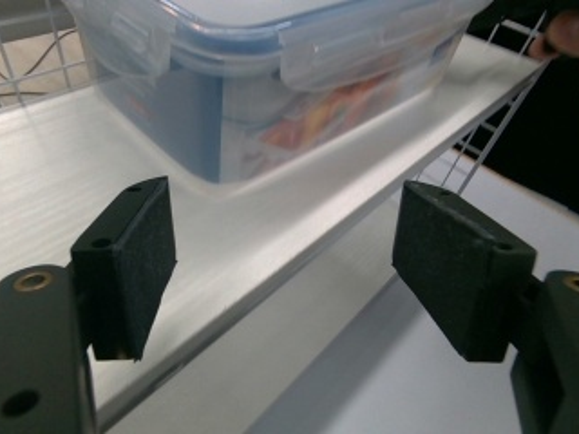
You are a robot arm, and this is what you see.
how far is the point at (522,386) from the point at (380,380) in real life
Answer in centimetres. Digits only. 27.5
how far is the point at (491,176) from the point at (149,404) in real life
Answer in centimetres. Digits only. 52.6
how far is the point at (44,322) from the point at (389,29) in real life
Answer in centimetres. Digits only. 16.9
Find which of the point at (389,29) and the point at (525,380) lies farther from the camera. point at (389,29)
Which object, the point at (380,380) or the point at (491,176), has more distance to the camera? point at (491,176)
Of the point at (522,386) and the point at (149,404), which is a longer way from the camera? point at (149,404)
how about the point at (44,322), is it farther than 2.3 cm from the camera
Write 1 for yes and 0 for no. 1
